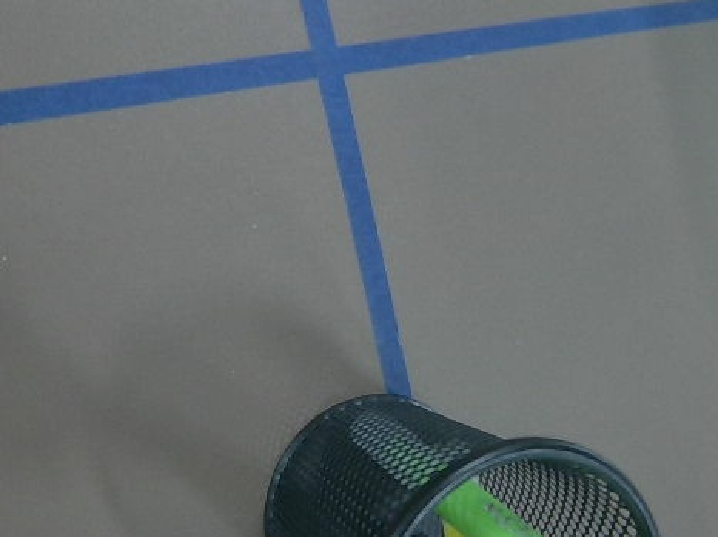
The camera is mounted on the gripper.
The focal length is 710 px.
range the spot at 267,13 to the cup at 344,497 (millimetres): 163
more remote of the cup at 344,497 and the spot at 533,354: spot at 533,354
depth to the spot at 593,420 (millimetres): 303
distance from camera to the spot at 26,370 (millimetres): 220
true distance the spot at 498,388 to the spot at 593,420 (millimetres): 51
the spot at 267,13 camera depth (millimetres): 250
nearer of the spot at 131,17 and the spot at 498,388: spot at 131,17
